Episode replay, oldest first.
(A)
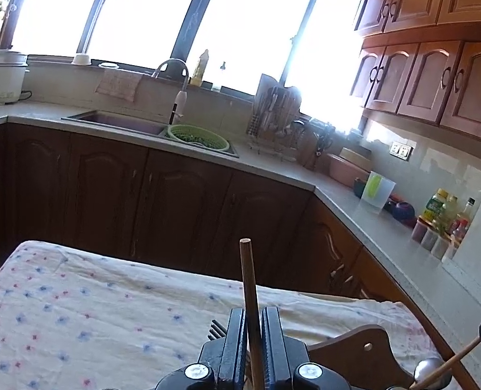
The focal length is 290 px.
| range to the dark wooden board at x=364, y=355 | 0.16 metres |
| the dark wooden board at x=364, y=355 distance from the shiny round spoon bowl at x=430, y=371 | 0.08 metres |
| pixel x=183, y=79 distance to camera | 1.56 metres |
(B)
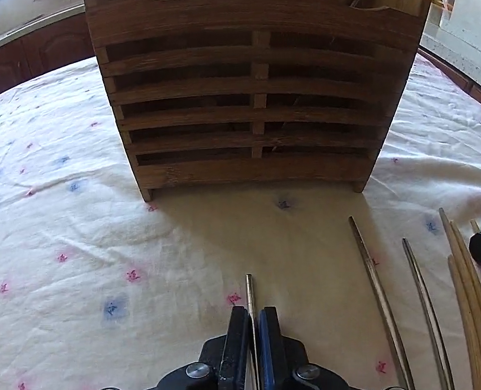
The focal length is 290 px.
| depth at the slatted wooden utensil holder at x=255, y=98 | 0.13 metres |
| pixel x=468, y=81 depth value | 0.37 metres |
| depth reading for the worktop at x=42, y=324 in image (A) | 0.26 metres |
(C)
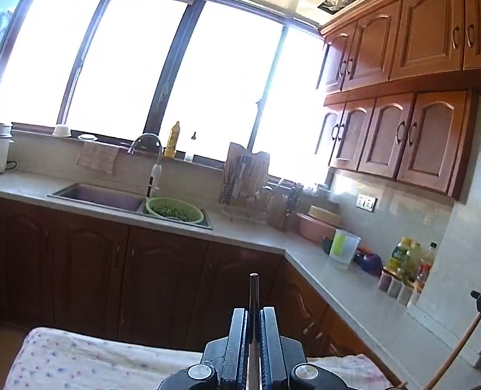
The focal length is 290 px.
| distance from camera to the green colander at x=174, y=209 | 1.46 metres |
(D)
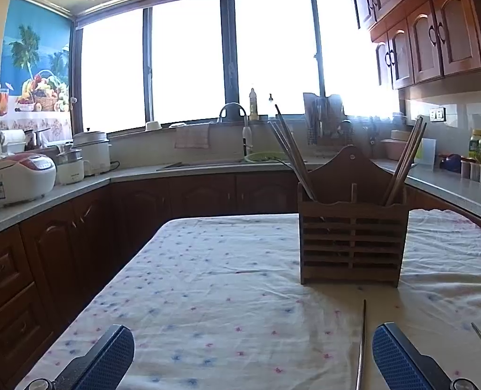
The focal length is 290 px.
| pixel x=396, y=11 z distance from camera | 1.21 metres |
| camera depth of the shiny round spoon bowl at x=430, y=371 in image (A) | 0.16 metres |
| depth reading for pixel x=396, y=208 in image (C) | 1.42 metres |
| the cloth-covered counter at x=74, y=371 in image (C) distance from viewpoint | 0.36 metres |
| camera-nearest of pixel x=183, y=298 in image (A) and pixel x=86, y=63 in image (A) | pixel x=183, y=298 in image (A) |
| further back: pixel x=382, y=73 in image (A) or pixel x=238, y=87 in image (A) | pixel x=238, y=87 in image (A) |
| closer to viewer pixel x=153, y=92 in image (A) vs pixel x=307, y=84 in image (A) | pixel x=153, y=92 in image (A) |
